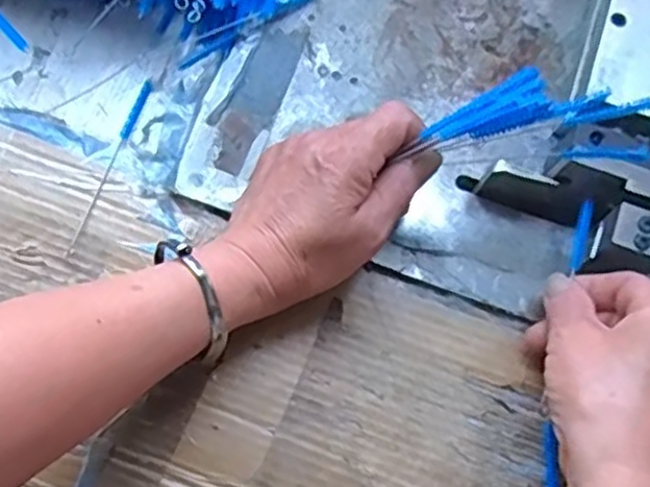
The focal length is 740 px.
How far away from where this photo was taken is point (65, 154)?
43.4 cm

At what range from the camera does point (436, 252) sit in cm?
44.3

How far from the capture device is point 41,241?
41.2 cm

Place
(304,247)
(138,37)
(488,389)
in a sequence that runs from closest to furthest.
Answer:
(304,247) < (488,389) < (138,37)

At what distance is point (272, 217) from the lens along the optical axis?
384mm

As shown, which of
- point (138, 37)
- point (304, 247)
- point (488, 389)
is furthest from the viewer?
point (138, 37)

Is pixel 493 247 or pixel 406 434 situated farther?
pixel 493 247

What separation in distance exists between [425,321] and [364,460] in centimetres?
8.6

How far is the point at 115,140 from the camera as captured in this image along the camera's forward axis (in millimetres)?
447

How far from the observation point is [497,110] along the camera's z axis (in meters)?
0.389

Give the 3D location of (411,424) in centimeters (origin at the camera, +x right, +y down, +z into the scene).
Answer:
(4.6, 10.0, 40.7)

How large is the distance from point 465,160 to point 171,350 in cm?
22.4

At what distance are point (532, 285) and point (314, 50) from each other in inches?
7.61

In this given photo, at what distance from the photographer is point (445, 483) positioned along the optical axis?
0.398 metres

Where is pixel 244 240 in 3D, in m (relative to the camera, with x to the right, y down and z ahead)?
(-0.043, -0.001, 0.382)

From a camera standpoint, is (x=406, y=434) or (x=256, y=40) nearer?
(x=406, y=434)

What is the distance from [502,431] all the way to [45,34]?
367 mm

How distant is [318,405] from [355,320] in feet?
0.175

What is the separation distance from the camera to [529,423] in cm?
41.9

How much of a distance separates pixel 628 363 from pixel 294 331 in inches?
6.47

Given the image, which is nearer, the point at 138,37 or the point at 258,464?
the point at 258,464

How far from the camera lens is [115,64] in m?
0.465

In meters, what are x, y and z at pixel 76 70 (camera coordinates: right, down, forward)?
(-0.157, -0.108, 0.462)
